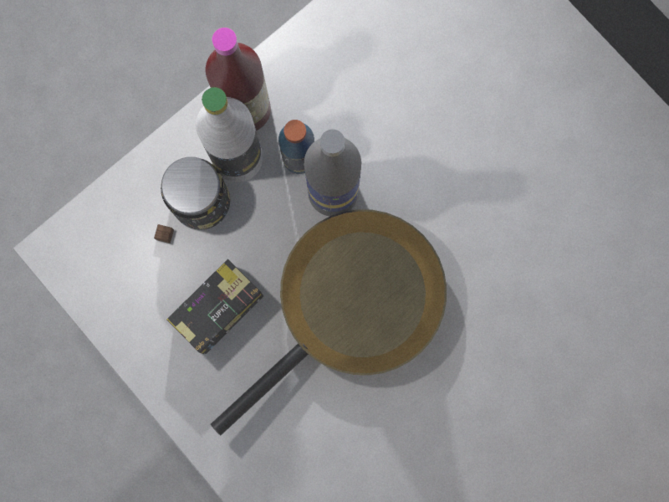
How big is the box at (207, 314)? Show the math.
Physical size: about 12.0 cm
Edges: (184, 338), (245, 277)
Size in the image = sqrt((245 - 184)^2 + (338 - 277)^2) = 86 px
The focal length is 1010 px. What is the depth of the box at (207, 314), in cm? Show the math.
Distance = focal length * physical size / size in the image = 1010 * 12.0 / 86 = 140.9 cm
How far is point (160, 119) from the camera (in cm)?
237.8
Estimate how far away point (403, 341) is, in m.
1.48
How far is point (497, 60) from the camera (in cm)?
154.5
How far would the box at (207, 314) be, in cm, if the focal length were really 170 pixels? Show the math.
Distance = focal length * physical size / size in the image = 170 * 12.0 / 86 = 23.7 cm
